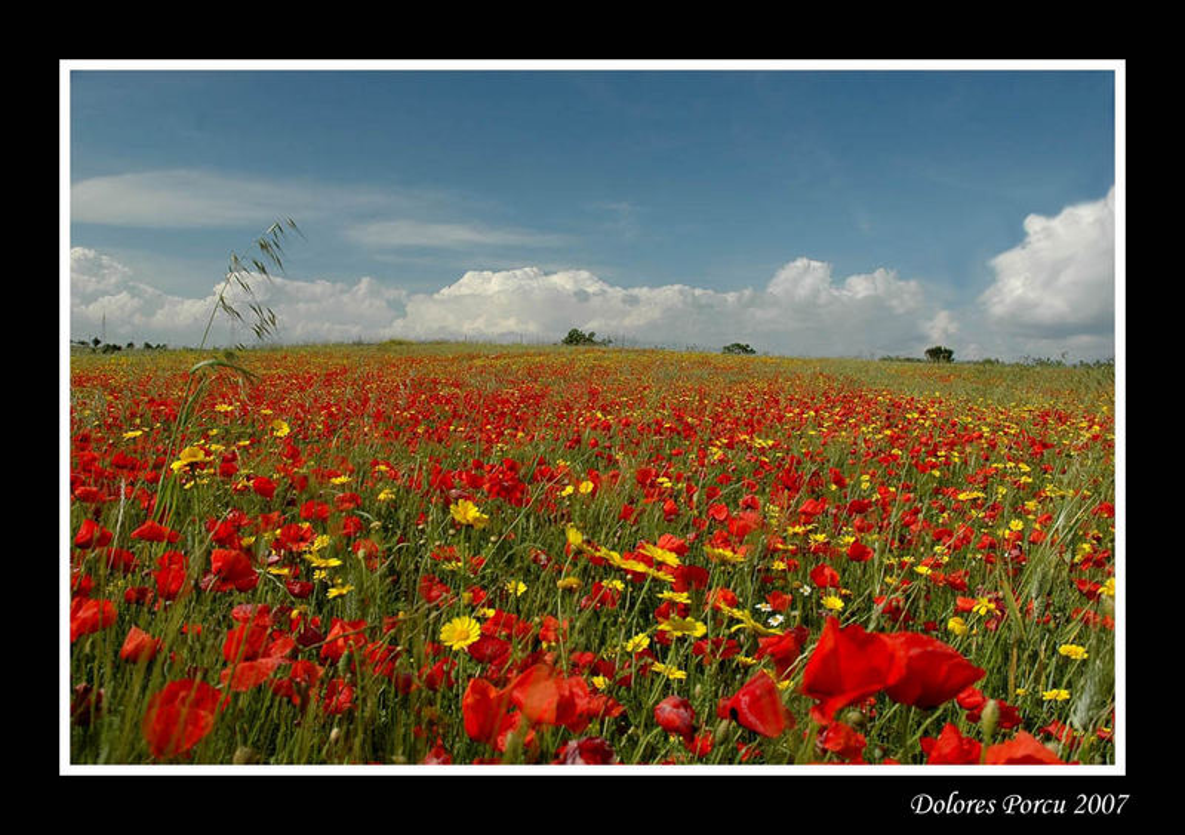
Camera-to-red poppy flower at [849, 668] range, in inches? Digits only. 14.6
